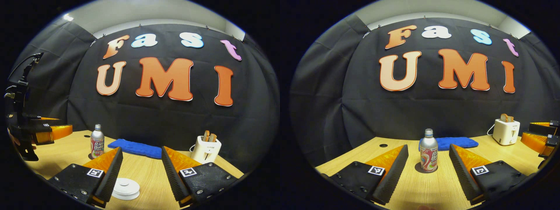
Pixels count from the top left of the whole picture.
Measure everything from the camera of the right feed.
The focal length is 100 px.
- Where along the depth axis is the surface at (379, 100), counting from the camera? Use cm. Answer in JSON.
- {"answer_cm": 62.0}
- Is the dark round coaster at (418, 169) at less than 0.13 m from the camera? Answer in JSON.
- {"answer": false}
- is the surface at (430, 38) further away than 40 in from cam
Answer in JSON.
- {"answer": false}
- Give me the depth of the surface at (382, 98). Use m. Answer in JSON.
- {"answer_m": 0.615}
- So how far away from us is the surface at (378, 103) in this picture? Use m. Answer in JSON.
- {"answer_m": 0.622}
